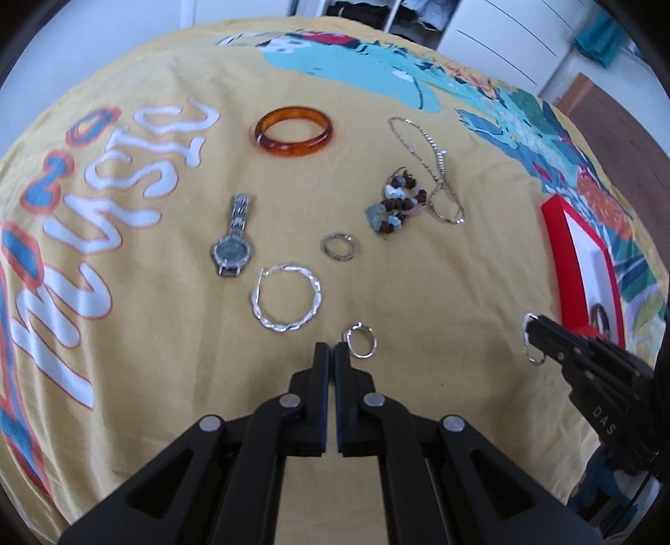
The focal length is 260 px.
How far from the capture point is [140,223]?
0.435ft

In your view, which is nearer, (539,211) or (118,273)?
(118,273)

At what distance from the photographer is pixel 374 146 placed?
225 millimetres

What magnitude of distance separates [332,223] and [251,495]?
161 mm

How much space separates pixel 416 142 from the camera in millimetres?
248

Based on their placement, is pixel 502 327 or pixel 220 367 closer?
pixel 220 367

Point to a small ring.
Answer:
[361, 340]

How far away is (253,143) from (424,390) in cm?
23.2

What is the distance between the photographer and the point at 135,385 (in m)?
0.096

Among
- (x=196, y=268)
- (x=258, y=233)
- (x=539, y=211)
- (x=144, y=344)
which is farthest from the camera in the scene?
(x=539, y=211)

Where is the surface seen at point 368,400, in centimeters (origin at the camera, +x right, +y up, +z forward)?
(1.2, -3.7, 7.5)

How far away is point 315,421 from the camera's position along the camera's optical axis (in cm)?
6.9

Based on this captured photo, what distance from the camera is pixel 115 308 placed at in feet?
0.349

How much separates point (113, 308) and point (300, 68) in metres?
0.392

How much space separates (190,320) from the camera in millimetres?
122

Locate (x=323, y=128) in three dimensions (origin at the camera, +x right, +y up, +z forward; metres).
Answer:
(-0.008, 0.150, 0.219)

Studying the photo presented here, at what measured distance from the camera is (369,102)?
0.267m

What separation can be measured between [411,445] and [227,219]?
16.0 cm
